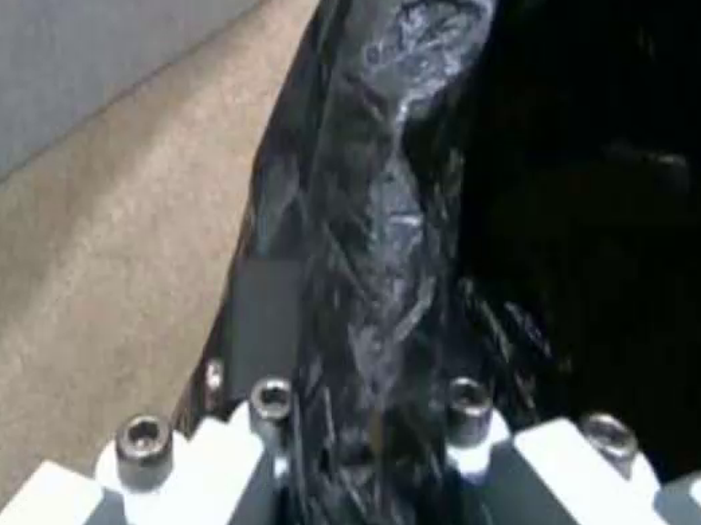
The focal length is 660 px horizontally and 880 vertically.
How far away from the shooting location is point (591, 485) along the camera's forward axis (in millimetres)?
85

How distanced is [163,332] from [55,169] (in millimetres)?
163

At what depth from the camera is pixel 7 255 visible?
50.1 cm

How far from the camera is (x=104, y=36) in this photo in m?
0.543

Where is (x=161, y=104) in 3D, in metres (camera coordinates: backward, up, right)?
(-0.612, 0.114, -0.181)

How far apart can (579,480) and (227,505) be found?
0.144 ft

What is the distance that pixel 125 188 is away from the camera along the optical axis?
55.8cm

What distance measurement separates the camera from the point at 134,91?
61.1 cm

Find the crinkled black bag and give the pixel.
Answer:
[374, 275]

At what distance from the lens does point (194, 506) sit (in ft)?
0.262

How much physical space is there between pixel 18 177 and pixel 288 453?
527mm

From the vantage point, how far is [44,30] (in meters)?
0.487

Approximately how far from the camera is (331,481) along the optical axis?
0.311 feet

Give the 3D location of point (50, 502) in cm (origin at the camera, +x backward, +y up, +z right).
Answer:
(-7.8, -2.3, -3.7)

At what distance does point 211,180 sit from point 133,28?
0.124 m
